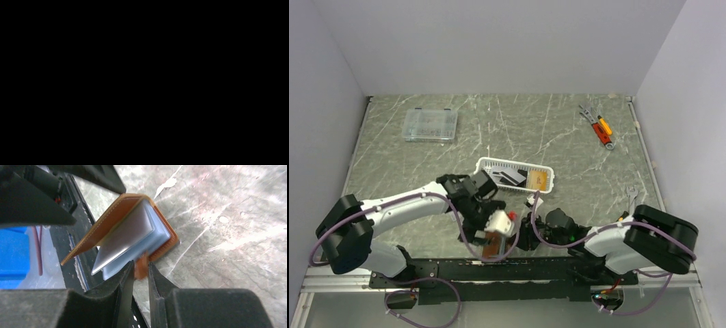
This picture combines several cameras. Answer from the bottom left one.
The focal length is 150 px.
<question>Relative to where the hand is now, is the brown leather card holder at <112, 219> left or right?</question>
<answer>Left, I think.</answer>
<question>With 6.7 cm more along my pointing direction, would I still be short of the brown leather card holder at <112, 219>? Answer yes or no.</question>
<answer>no</answer>
